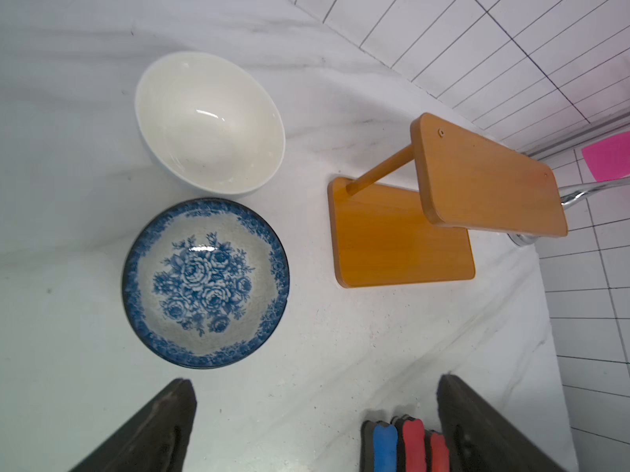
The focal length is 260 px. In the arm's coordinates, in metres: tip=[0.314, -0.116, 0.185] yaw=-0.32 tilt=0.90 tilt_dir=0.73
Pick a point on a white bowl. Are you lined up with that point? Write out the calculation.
White bowl: at (209, 120)
Where the gripper would land if lowered straight down: (216, 350)
Gap right in the image ~ -0.016 m
Gap up in the image ~ 0.204 m
Image right, in the arm's axes = (cos(yaw), sin(yaw)) = (cos(-0.32), sin(-0.32)) = (0.949, -0.315)
Image up, in the arm's axes = (-sin(yaw), cos(yaw)) = (0.315, 0.949)
Move = gap right * image right + gap up * image up = -0.016 * (0.949, -0.315) + 0.204 * (0.315, 0.949) = (0.049, 0.199) m
Target = tip + move = (0.314, -0.116) + (0.049, 0.199) = (0.363, 0.083) m
Distance to move = sqrt(0.049**2 + 0.199**2) = 0.205 m
Lined up (within 0.02 m)? 0.205 >= 0.02, so no
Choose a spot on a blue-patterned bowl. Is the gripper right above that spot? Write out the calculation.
Blue-patterned bowl: at (206, 268)
Where the gripper would land if lowered straight down: (216, 350)
Gap right in the image ~ -0.005 m
Gap up in the image ~ 0.063 m
Image right, in the arm's axes = (cos(yaw), sin(yaw)) = (cos(-0.32), sin(-0.32)) = (0.949, -0.315)
Image up, in the arm's axes = (-sin(yaw), cos(yaw)) = (0.315, 0.949)
Move = gap right * image right + gap up * image up = -0.005 * (0.949, -0.315) + 0.063 * (0.315, 0.949) = (0.015, 0.061) m
Target = tip + move = (0.314, -0.116) + (0.015, 0.061) = (0.329, -0.055) m
Distance to move = sqrt(0.015**2 + 0.061**2) = 0.063 m
Lined up (within 0.02 m)? 0.063 >= 0.02, so no
